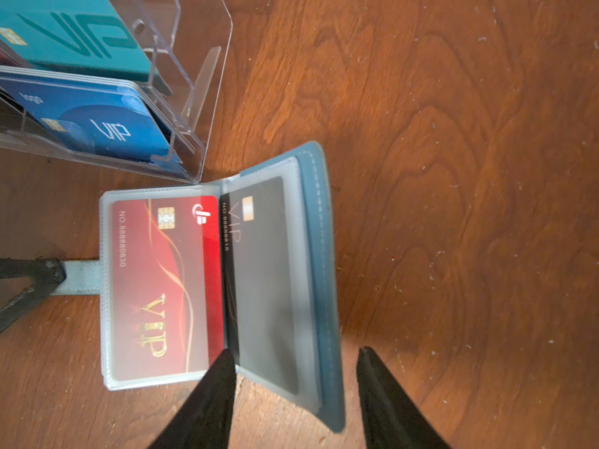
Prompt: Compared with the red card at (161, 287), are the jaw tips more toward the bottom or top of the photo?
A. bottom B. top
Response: A. bottom

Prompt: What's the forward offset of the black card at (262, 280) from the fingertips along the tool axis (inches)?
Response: 0.9 in

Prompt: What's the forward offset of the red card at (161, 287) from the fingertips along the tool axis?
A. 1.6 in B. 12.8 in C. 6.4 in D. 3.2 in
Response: A. 1.6 in

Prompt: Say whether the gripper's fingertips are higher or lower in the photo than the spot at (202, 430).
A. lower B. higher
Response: B. higher

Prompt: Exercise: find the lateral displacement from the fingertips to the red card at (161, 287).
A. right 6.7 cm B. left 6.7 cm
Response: B. left 6.7 cm

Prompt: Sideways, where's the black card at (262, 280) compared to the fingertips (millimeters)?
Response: left 13 mm

